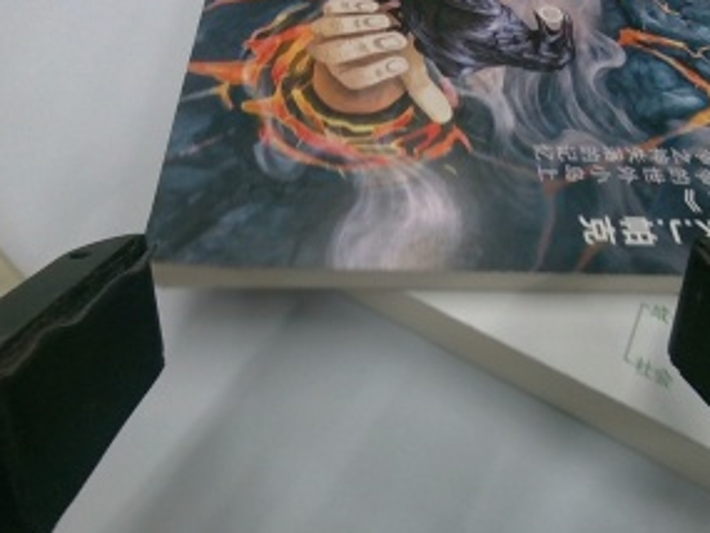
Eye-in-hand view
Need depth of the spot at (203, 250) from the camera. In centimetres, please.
11.3 cm
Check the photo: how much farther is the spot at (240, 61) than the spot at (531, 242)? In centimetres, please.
2.3 cm
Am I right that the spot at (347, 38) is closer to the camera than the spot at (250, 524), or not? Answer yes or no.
no
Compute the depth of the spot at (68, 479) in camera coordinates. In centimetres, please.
6.9 cm
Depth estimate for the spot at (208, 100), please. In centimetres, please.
13.5 cm
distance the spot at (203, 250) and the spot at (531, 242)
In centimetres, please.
7.1 cm
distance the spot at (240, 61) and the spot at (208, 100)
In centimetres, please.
1.7 cm
